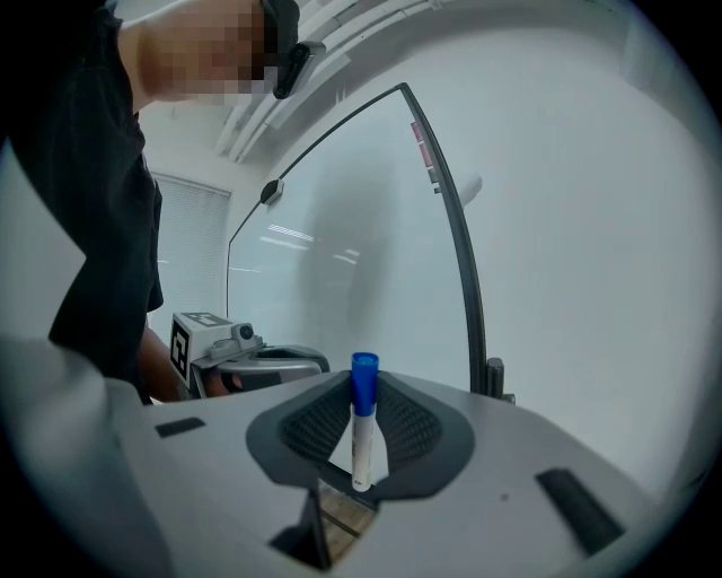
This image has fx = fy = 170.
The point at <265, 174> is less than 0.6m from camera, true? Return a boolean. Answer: False
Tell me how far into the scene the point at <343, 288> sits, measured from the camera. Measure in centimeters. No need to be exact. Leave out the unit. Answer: 32
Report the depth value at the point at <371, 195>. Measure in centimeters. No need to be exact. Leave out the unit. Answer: 29
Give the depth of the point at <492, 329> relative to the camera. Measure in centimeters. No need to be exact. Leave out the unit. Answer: 18
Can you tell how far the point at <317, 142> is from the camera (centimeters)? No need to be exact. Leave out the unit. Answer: 41
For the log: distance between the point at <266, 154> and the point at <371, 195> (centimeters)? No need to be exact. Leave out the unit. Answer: 202
